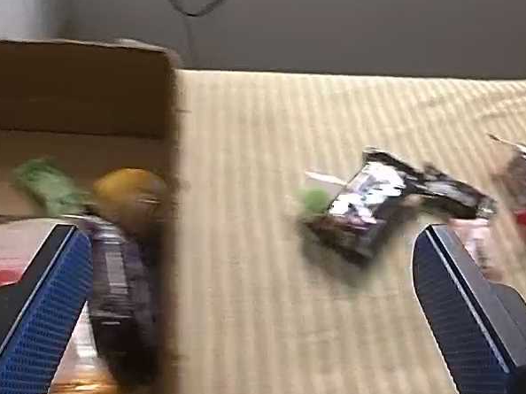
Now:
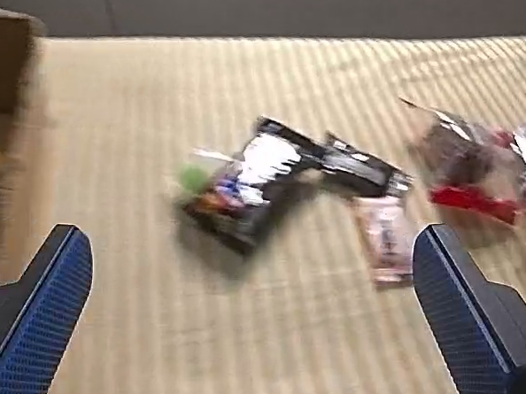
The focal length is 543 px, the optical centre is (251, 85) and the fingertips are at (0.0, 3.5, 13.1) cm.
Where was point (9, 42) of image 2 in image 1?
[146, 71]
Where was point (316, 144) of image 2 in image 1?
[417, 172]
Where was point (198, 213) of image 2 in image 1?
[322, 230]
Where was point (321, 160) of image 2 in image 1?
[421, 186]
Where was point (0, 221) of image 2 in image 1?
[171, 234]
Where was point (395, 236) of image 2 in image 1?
[486, 252]
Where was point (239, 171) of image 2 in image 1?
[355, 194]
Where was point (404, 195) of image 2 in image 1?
[491, 217]
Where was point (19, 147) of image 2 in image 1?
[180, 168]
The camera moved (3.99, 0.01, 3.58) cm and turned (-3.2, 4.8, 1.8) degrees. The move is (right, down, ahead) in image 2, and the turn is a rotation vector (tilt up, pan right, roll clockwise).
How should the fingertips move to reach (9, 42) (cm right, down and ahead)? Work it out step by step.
Same point in image 1: (146, 71)
Lens distortion: too large to triangulate
Depth ≈ 26.9 cm
Right of the camera ≈ -12.9 cm
Down from the camera ≈ -2.3 cm
From the fingertips = (right, down, depth) − fingertips = (-12.9, -2.3, 26.9) − (0.0, 3.5, 13.1) = (-12.9, -5.8, 13.8) cm
Would closing now pinch that exact spot? no
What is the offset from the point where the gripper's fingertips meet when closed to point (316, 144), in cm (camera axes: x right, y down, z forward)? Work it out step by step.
Same point in image 1: (417, 172)
Lens distortion: too large to triangulate
Depth ≈ 28.2 cm
Right of the camera = (x − centre x) × depth / focal length = (316 − 251) × 28.2 / 543 = 3.4 cm
Down from the camera = (y − centre y) × depth / focal length = (144 − 85) × 28.2 / 543 = 3.1 cm
From the fingertips = (right, down, depth) − fingertips = (3.4, 3.1, 28.2) − (0.0, 3.5, 13.1) = (3.4, -0.4, 15.1) cm
Would closing now pinch that exact spot? no
